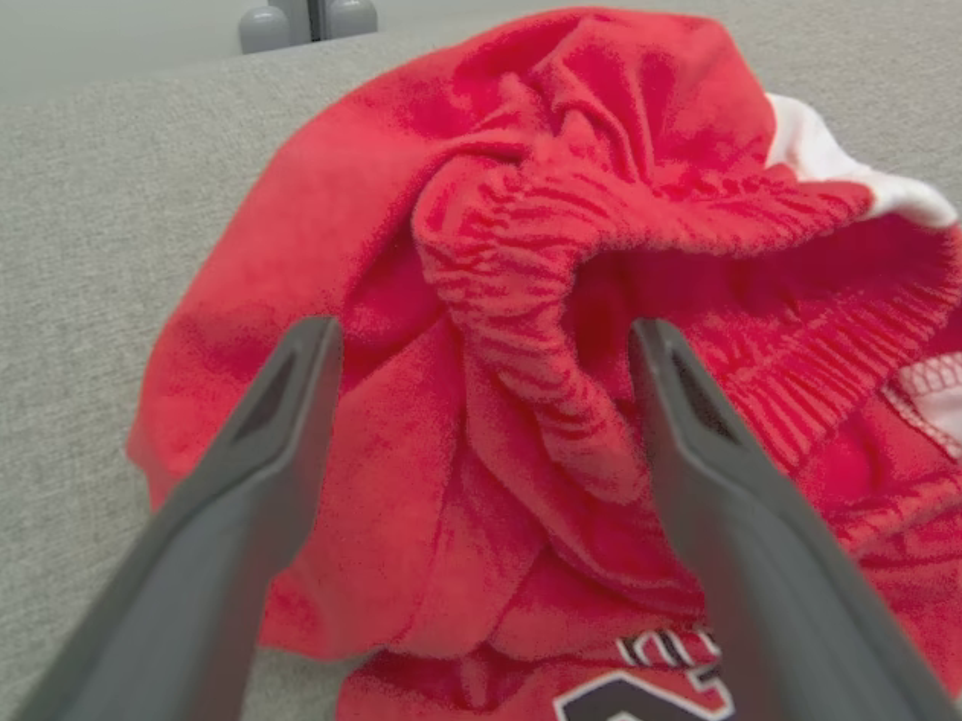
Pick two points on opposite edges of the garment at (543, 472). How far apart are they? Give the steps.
Physical size ≈ 13.0 cm
Endpoints: (301, 652), (929, 186)
Apparent size = sqrt((929 - 301)^2 + (652 - 186)^2) = 782 px
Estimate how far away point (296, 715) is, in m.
0.132
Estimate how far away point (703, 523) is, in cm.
7.6
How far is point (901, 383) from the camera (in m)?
0.142
